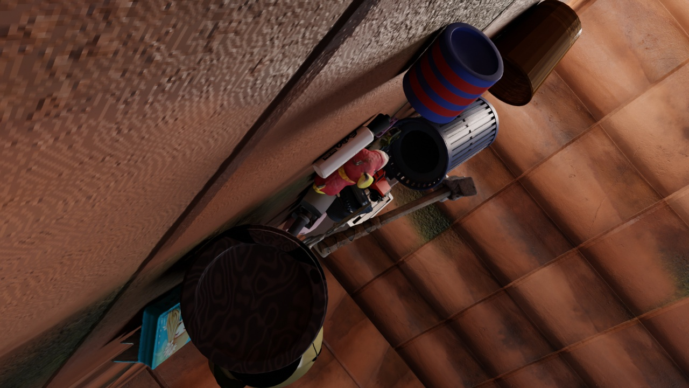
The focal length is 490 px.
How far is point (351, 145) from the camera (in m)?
0.646
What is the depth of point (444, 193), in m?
0.905
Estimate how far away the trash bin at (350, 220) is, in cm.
118.4
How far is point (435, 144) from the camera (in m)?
0.924
